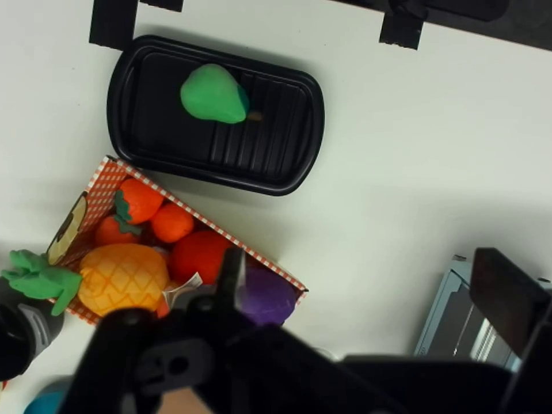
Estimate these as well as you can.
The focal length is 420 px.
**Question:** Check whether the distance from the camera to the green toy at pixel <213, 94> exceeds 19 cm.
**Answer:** Yes

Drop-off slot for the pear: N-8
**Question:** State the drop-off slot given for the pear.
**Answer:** The drop-off slot for the pear is N-8.

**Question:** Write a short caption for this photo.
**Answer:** Toy pear on a black tray

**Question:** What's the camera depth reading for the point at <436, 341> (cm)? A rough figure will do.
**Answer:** Around 56 cm

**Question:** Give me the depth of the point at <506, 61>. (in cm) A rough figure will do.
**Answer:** Around 54 cm

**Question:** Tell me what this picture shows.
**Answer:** A green toy pear sits in a black tray on a white surface, next to a red-and-white checkered box of colorful toy fruit and vegetables, with dark gripper parts in the foreground.

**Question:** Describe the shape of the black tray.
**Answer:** The black tray is a rectangle with rounded corners.

